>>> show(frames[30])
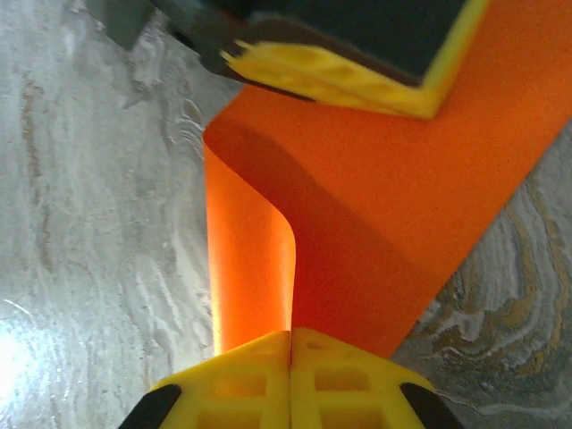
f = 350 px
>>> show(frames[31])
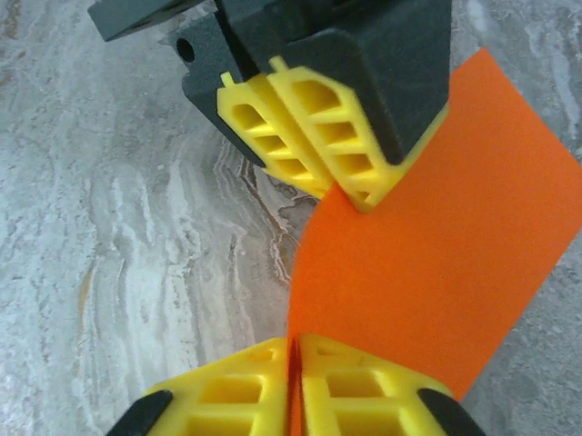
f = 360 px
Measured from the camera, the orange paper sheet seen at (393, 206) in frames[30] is 9.5 centimetres away.
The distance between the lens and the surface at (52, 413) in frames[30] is 15.7 centimetres.
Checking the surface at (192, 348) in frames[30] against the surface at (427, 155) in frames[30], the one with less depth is the surface at (427, 155) in frames[30].
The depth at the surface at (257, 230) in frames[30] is 10.5 centimetres.
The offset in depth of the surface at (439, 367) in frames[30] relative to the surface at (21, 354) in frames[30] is -7.4 centimetres.
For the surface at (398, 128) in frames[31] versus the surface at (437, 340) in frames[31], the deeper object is the surface at (437, 340) in frames[31].
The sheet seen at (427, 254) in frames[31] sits 14.1 centimetres from the camera.
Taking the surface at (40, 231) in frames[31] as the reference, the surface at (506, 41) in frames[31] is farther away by 8.8 centimetres.
